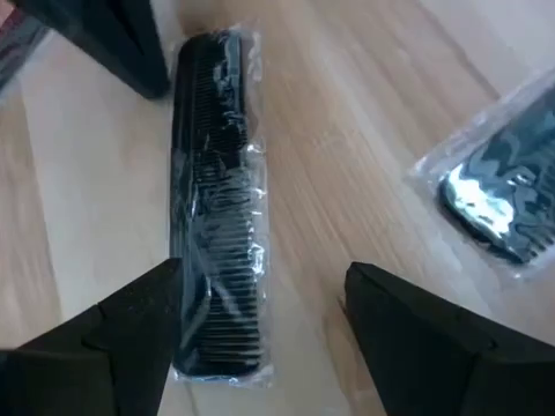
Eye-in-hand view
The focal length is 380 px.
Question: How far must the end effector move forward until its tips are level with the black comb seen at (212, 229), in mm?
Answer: 22 mm

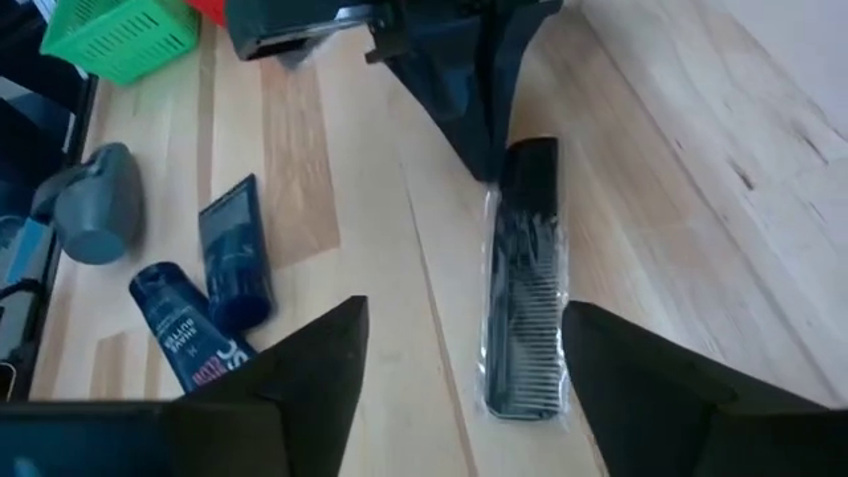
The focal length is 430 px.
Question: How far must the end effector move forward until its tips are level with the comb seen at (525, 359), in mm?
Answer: 51 mm

